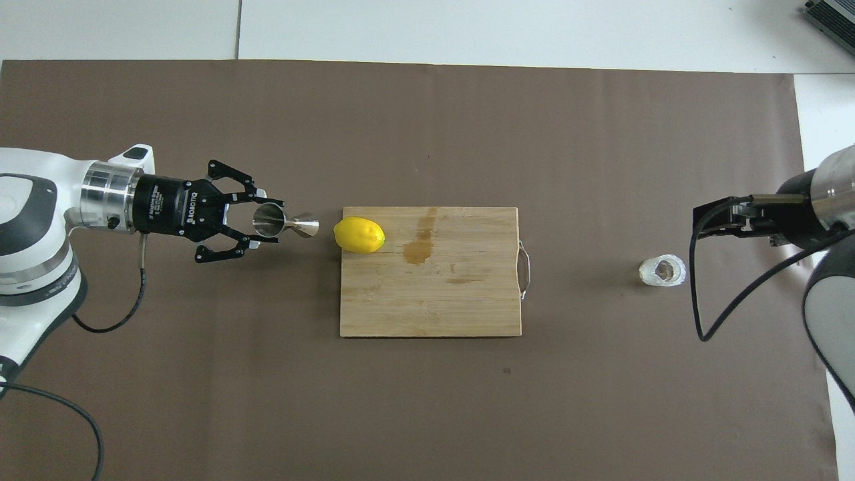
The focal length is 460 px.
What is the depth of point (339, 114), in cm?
92.2
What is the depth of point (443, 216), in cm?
86.6
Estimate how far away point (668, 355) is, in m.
0.85
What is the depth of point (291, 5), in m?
0.95
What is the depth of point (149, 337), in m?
0.85
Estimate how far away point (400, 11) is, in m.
0.95
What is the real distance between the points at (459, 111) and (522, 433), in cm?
62.9
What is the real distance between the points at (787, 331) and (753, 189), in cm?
27.6
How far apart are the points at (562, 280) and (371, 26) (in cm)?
64.2
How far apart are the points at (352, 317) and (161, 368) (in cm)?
35.8
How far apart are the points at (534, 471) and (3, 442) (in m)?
0.95
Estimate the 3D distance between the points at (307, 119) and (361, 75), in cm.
14.1
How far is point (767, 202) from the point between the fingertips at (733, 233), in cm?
11.5
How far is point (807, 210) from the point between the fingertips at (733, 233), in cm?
16.2
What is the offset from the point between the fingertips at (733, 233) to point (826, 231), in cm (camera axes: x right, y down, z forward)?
-2.8, 0.1, -16.1
